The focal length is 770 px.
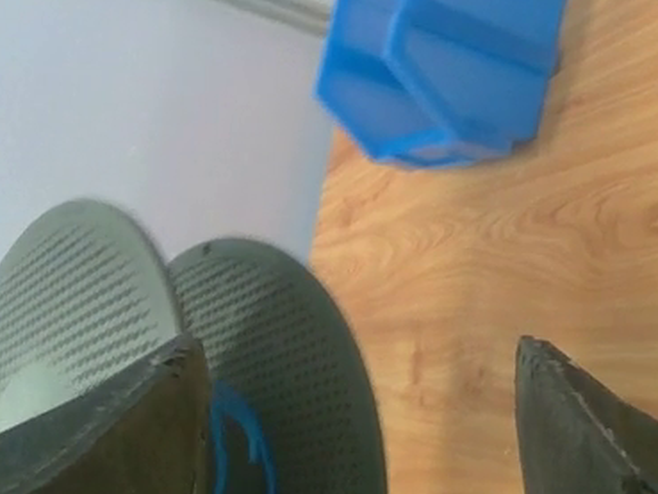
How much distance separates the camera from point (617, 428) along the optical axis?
9.1 centimetres

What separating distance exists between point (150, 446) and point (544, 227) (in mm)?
366

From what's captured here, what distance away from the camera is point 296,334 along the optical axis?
0.25 meters

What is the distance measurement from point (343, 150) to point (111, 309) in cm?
64.8

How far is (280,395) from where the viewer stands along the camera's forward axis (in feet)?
0.81

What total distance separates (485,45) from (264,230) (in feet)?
1.63

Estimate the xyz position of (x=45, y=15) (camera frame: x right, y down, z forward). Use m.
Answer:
(-0.306, -0.252, 0.857)

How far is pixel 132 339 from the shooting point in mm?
215

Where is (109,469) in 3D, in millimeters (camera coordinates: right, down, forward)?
(-28, 29, 100)

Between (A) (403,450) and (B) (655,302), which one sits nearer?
(B) (655,302)

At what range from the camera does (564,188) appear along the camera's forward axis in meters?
0.44

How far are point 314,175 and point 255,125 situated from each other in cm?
9.1

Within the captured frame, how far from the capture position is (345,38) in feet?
1.87

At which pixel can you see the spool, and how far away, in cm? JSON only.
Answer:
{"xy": [296, 428], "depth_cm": 23.4}

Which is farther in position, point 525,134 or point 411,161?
point 411,161

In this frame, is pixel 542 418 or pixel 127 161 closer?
pixel 542 418

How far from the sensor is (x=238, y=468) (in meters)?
0.23

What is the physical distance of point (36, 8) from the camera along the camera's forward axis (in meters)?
0.85
